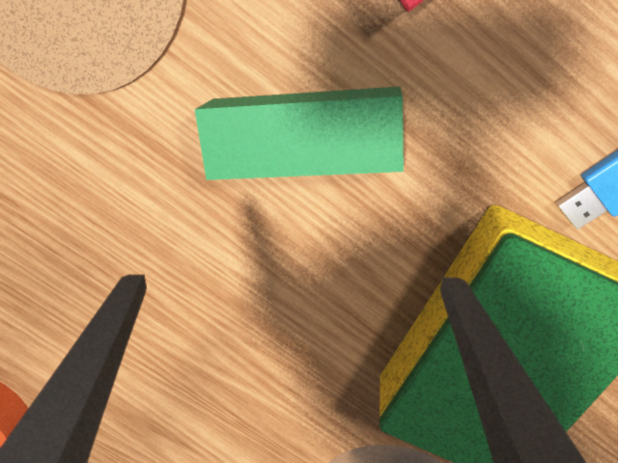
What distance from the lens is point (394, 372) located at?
21.6cm

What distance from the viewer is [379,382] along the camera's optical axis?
229 mm

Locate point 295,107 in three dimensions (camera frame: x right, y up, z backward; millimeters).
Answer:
(-4, 40, -171)

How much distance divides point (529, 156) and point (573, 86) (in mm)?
27

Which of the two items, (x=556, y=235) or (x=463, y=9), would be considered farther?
(x=556, y=235)

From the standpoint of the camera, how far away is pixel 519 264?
17.1 cm

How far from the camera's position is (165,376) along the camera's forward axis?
0.826ft

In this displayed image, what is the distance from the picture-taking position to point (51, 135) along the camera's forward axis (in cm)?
20.9

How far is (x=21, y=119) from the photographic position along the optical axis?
0.682 ft

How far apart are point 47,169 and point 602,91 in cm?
20.9

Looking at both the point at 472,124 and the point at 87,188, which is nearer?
the point at 472,124

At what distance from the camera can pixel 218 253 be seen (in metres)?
0.221

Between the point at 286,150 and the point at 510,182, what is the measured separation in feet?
0.274

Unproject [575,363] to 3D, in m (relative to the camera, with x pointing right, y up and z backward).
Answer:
(0.092, -0.046, -0.183)

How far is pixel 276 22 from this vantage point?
0.181 m

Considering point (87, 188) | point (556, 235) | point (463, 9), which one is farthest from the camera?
point (87, 188)

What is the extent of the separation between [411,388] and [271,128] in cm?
10.7
